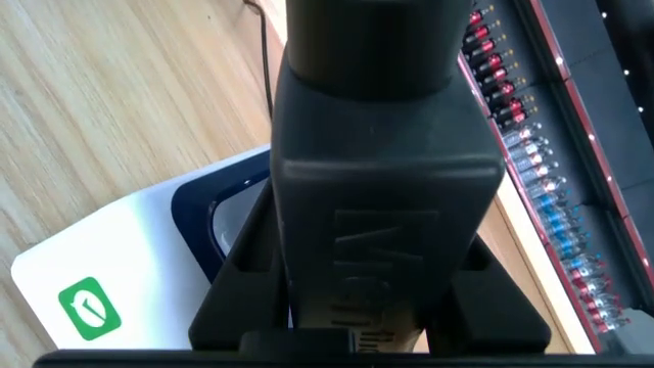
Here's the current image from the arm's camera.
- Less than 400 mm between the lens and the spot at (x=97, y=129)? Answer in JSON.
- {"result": true}
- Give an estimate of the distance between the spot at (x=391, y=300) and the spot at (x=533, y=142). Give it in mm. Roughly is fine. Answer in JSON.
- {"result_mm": 1923}
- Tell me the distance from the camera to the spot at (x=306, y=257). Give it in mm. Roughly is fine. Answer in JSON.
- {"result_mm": 65}
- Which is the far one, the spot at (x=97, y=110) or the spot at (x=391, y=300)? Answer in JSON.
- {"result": "spot at (x=97, y=110)"}
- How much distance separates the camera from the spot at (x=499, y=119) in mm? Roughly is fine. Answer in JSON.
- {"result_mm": 1611}
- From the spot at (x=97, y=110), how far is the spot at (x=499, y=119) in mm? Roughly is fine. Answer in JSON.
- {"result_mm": 1753}
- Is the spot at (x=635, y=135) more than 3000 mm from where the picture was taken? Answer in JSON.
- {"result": false}
